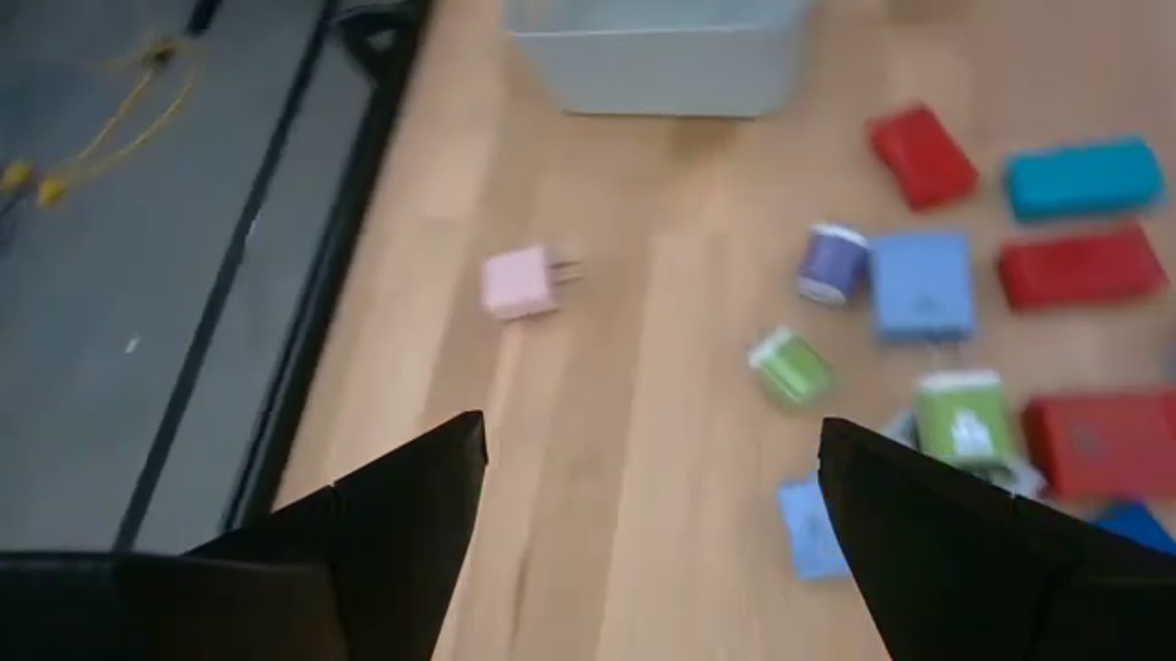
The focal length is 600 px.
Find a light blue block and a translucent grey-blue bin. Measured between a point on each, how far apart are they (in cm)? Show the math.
Light blue block: at (1099, 177), depth ≈ 30.9 cm
Translucent grey-blue bin: at (684, 57), depth ≈ 36.3 cm
Offset across the image ≈ 22.8 cm
Depth offset = 36.3 - 30.9 = 5.4 cm
Distance = √(offset across the image² + depth offset²) = √(22.8² + 5.4²) = 23.4 cm
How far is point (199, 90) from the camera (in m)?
2.194
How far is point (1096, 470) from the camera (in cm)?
25.5
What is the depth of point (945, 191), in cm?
33.3
